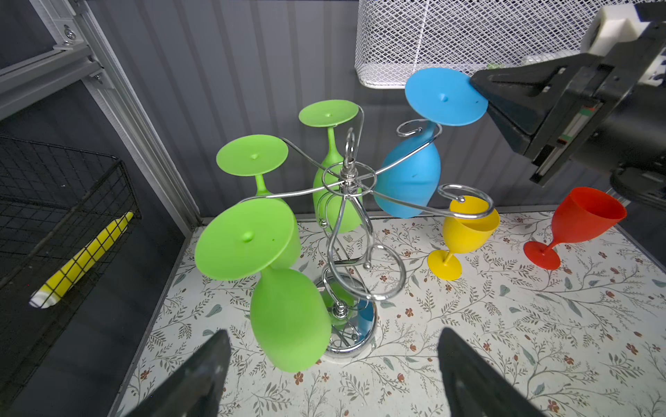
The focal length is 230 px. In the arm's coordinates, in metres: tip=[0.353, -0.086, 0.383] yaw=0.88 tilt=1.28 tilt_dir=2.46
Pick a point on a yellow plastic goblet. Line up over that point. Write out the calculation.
Yellow plastic goblet: at (466, 233)
Spot straight below the gripper: below the picture
Offset right in the picture: about 0.235 m
Offset up in the picture: about 0.235 m
Picture right, in the arm's axes = (cos(yaw), sin(yaw)) = (cos(0.88), sin(0.88)) = (0.637, 0.771)
Picture up, in the arm's axes = (-sin(yaw), cos(yaw)) = (-0.771, 0.637)
Move = offset right * picture right + offset up * picture up = 0.235 * (0.637, 0.771) + 0.235 * (-0.771, 0.637) = (-0.031, 0.331) m
Target = tip + move = (0.353, -0.086) + (-0.031, 0.331) = (0.322, 0.245) m
Length of the move = sqrt((-0.031)^2 + 0.331^2) = 0.332 m
Lined up already (within 0.02 m)? 0.332 >= 0.02, so no
